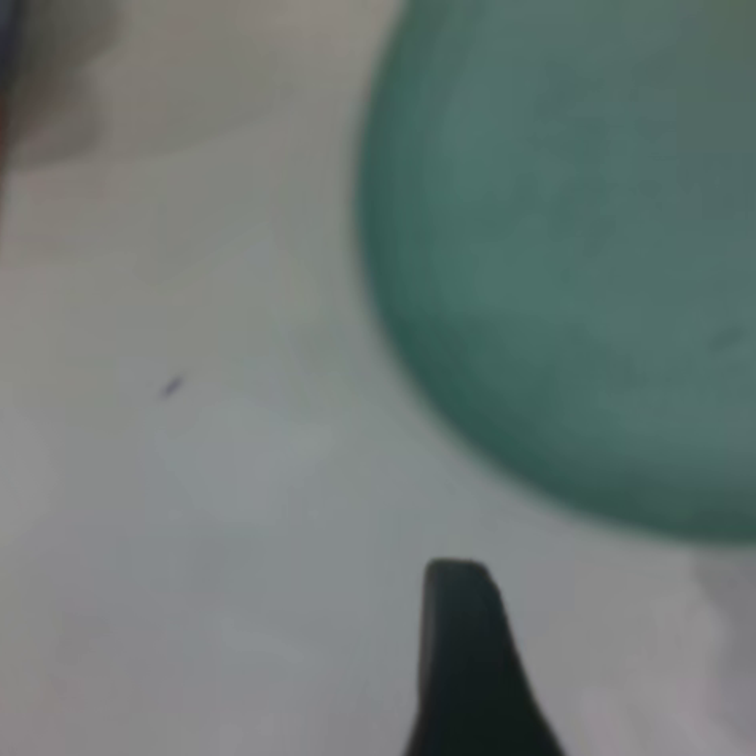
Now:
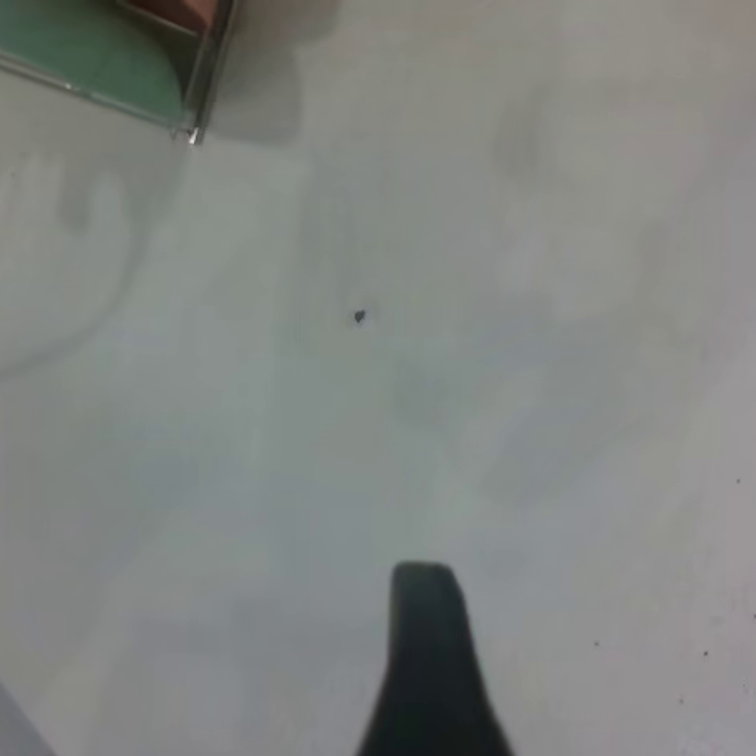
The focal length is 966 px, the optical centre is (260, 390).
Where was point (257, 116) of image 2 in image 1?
[15, 241]
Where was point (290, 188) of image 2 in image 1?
[61, 293]
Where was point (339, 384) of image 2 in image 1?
[146, 453]
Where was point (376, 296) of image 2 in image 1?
[162, 363]
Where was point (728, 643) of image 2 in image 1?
[535, 555]
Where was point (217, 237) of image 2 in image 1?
out of view
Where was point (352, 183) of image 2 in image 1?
[118, 273]
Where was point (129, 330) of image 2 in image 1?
out of view
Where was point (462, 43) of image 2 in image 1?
[186, 134]
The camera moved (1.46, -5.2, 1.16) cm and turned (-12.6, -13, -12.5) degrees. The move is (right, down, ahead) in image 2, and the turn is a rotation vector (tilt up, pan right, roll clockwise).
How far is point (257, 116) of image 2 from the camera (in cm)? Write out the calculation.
Same point in image 1: (15, 241)
Lens distortion: small
With the camera's turn undone = (15, 241) rotated by (12.6, 13, 12.5) degrees = (293, -8)
Disparity in y = -8 - 116 = -124 px
Pixels from centre = -8 - 390 = -398 px
Depth = (focal length · move down - pixels from centre · move ahead) / disparity = (966 · (-5.2) - (-398) · 1.16) / (-124) = (-5023.2 - (-461.68)) / (-124) = -4561.52 / (-124) = 36.8 cm
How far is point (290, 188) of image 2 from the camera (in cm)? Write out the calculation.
Same point in image 1: (61, 293)
Lens distortion: small
With the camera's turn undone = (61, 293) rotated by (12.6, 13, 12.5) degrees = (328, 56)
Disparity in y = 56 - 188 = -132 px
Pixels from centre = 56 - 390 = -334 px
Depth = (focal length · move down - pixels from centre · move ahead) / disparity = (966 · (-5.2) - (-334) · 1.16) / (-132) = (-5023.2 - (-387.44)) / (-132) = -4635.76 / (-132) = 35.1 cm
